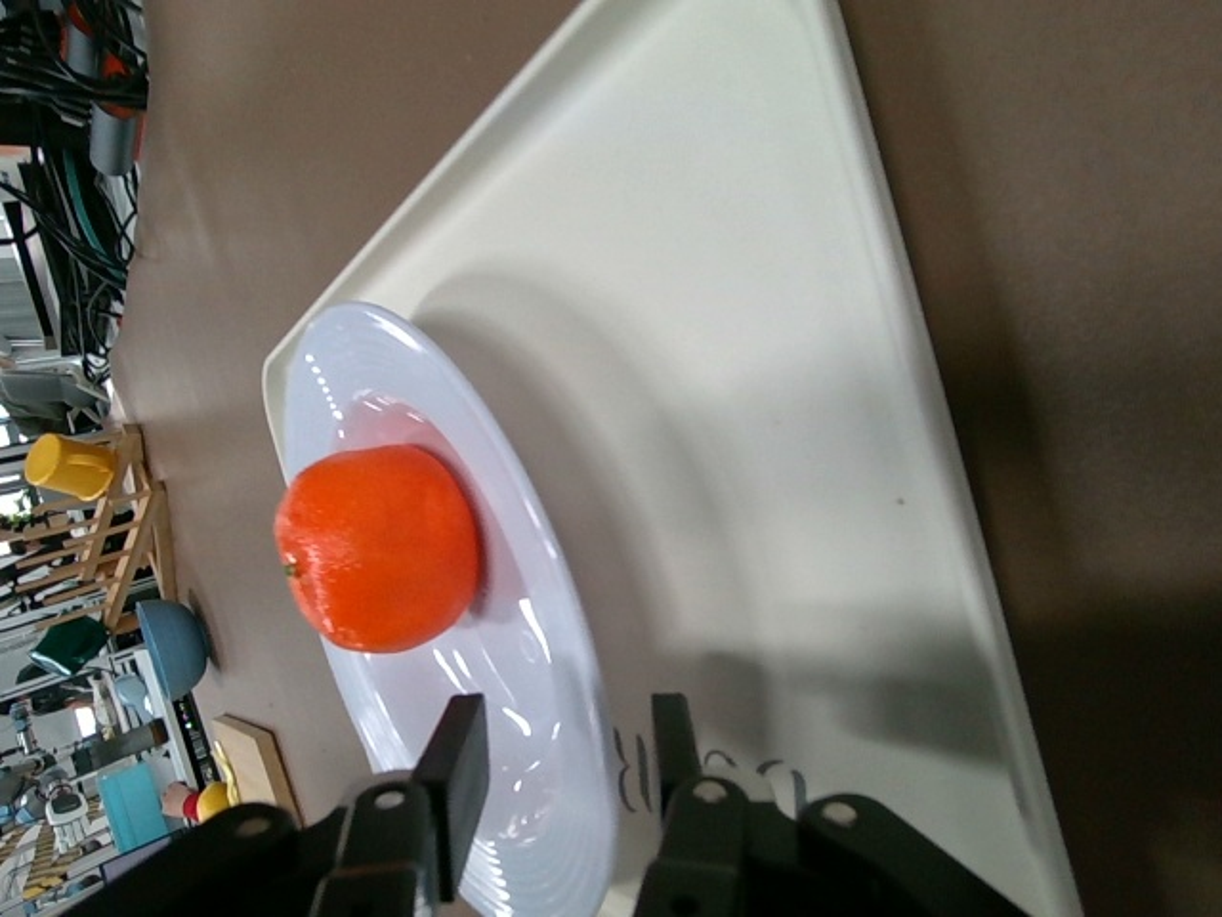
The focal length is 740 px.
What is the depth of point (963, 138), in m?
0.120
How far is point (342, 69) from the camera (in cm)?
28.3
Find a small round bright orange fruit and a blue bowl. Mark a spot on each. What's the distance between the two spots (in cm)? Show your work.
Small round bright orange fruit: pixel (375, 524), depth ≈ 22.5 cm
Blue bowl: pixel (176, 639), depth ≈ 89.1 cm
Offset across the image ≈ 50.1 cm
Depth offset = 89.1 - 22.5 = 66.6 cm
Straight-line distance = √(offset across the image² + depth offset²) = √(50.1² + 66.6²) = 83.3 cm
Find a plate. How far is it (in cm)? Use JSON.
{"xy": [371, 383], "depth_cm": 24.4}
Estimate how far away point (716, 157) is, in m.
0.153
